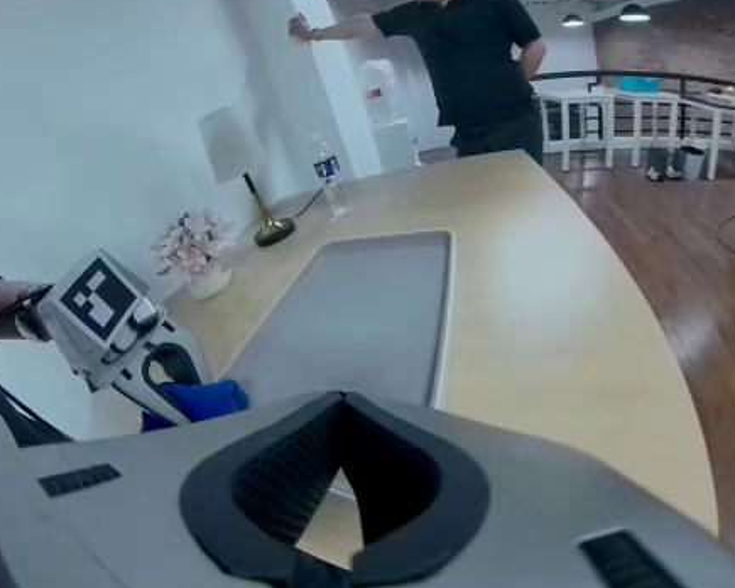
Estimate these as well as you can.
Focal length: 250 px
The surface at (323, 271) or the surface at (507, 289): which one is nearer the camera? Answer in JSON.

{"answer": "surface at (507, 289)"}

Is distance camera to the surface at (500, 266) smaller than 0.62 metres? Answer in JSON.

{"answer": true}

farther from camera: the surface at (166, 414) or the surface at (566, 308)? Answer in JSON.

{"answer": "surface at (566, 308)"}

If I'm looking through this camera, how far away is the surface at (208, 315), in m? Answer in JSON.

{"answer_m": 0.481}

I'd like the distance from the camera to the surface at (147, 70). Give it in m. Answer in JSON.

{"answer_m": 0.450}

